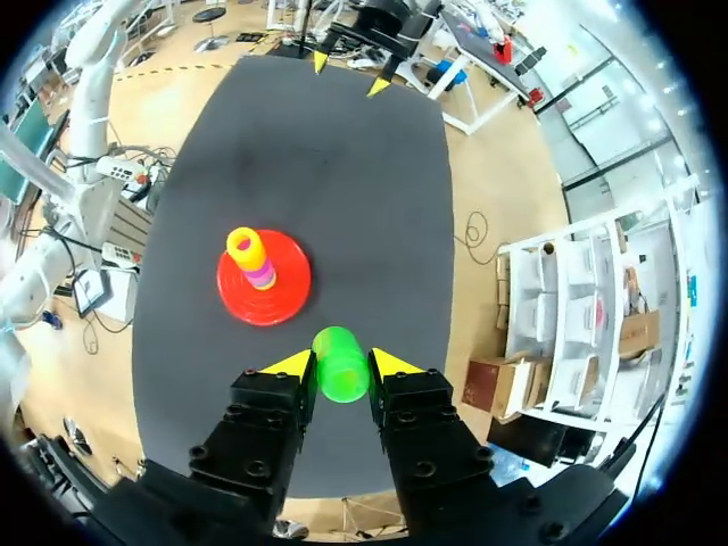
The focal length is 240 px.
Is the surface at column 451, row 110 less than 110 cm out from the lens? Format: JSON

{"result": false}

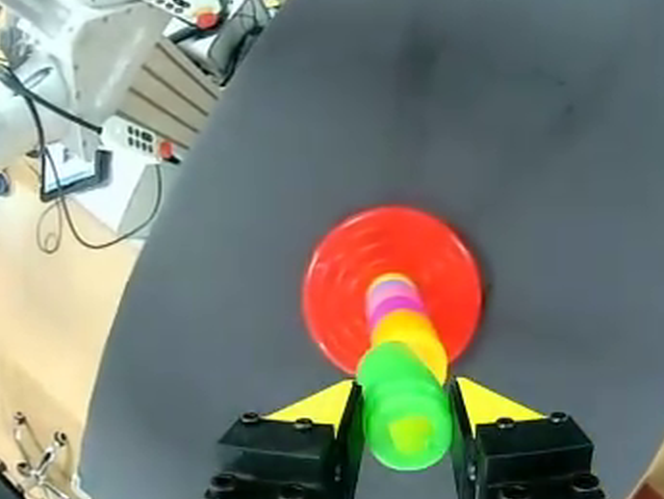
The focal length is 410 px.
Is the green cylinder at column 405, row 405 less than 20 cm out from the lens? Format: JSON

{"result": true}

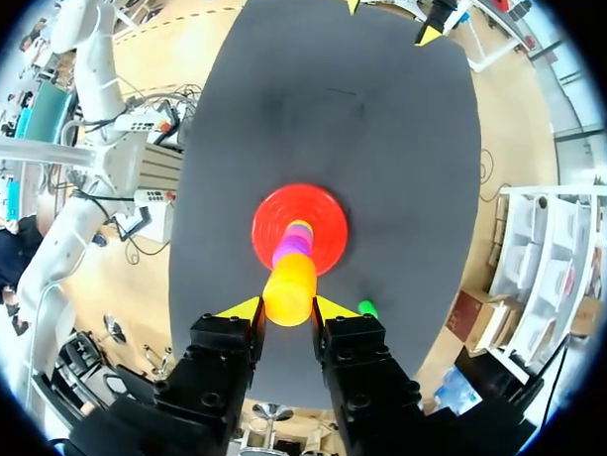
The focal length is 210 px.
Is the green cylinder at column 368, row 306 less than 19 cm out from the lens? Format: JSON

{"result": false}

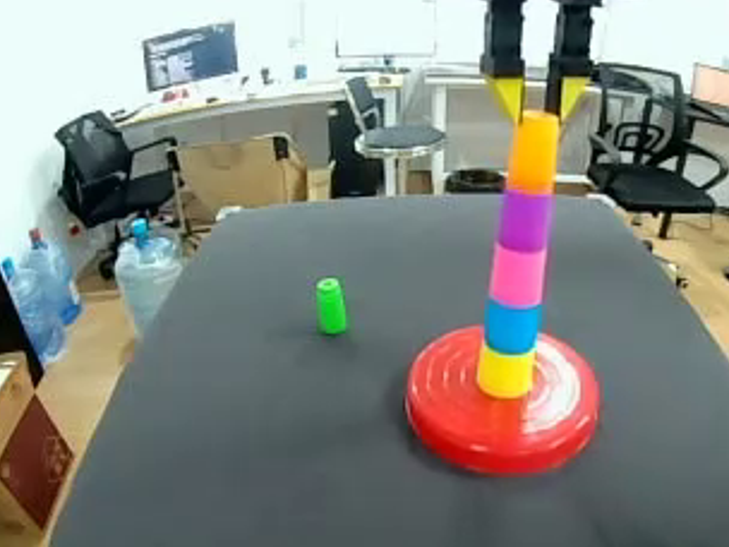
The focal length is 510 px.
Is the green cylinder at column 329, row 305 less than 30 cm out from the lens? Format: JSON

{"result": false}

